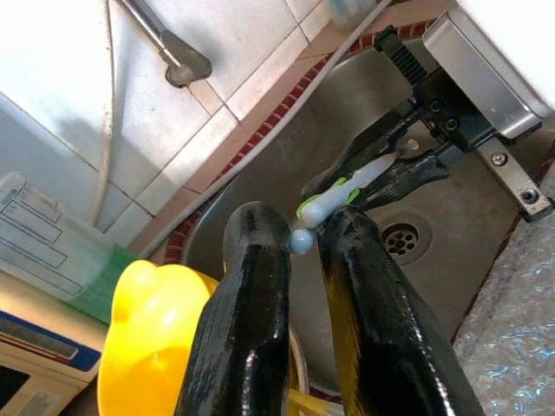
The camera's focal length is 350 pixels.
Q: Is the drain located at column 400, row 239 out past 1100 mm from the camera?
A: no
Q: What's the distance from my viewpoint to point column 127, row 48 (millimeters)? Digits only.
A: 434
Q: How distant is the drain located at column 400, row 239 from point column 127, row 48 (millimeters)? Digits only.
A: 417
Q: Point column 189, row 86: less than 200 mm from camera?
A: no
